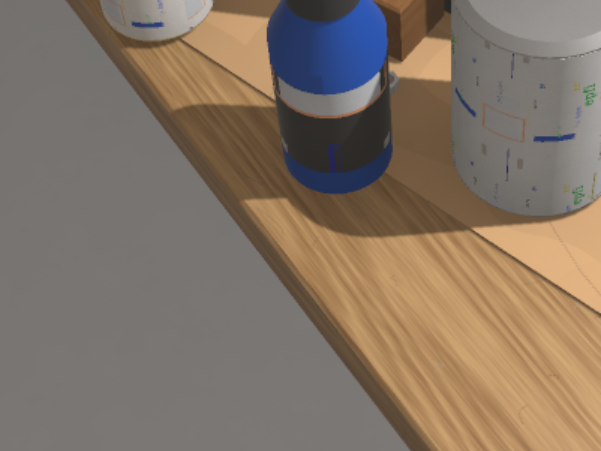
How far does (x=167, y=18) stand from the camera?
0.700 m

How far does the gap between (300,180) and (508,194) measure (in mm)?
92

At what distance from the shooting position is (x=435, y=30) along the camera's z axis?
0.708 metres

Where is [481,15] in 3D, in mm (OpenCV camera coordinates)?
(67, -78, 564)

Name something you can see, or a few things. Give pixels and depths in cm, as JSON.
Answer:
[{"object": "can", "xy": [543, 62], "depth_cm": 55.7}, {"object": "bottle", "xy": [330, 72], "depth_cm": 59.4}]

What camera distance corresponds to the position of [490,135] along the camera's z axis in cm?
60.6

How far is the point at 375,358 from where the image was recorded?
613 mm

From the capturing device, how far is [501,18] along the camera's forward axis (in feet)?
1.844

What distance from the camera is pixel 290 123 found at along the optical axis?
631 mm

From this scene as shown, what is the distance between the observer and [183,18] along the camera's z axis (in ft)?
2.312

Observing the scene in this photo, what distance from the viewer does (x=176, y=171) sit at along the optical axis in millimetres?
1575

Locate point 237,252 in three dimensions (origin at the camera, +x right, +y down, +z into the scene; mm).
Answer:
(-62, 26, 1512)
